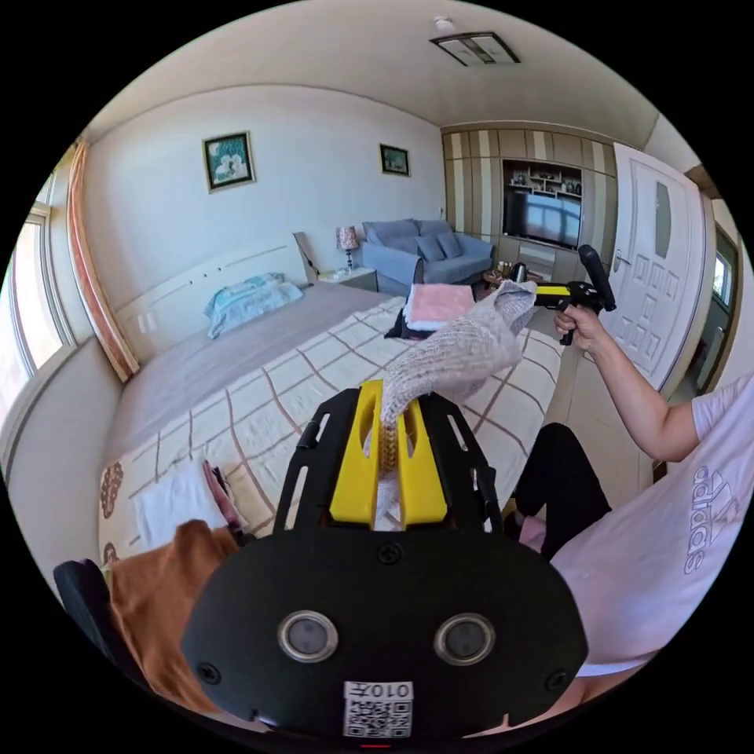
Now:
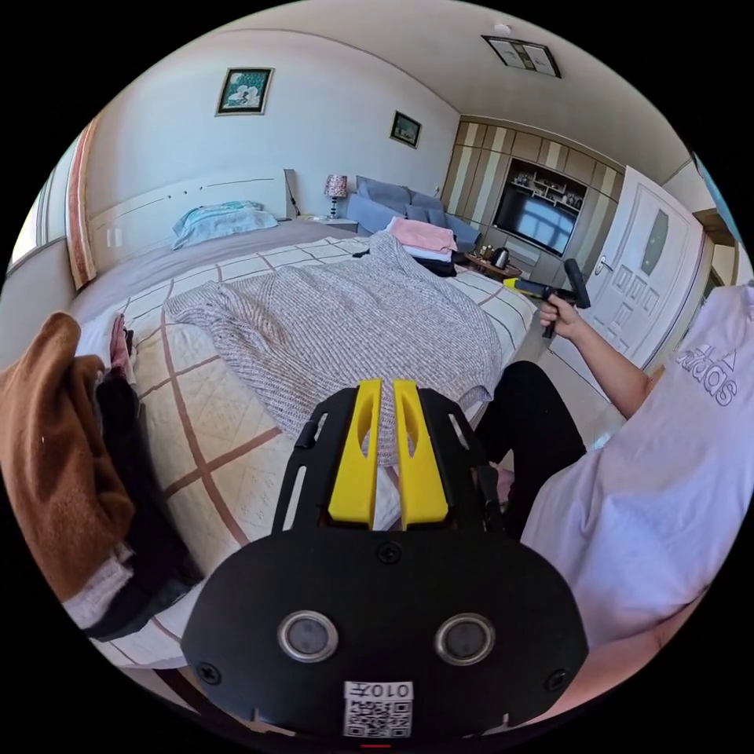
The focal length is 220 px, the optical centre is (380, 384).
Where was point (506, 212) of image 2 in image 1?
[512, 217]
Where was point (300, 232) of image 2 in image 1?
[326, 303]
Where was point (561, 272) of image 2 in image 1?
[580, 267]
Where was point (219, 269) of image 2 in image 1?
[268, 377]
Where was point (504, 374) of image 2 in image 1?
[536, 440]
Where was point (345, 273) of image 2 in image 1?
[385, 373]
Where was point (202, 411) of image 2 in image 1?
hidden
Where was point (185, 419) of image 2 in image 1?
hidden
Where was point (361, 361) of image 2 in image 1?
hidden
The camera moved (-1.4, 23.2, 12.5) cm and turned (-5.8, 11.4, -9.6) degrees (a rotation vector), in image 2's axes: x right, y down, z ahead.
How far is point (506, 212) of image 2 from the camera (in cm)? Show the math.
In image 1: (512, 217)
Lens distortion: too large to triangulate
Estimated depth ≈ 277.2 cm
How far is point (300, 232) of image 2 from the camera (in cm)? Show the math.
In image 1: (326, 303)
Lens distortion: too large to triangulate
Estimated depth ≈ 122.7 cm
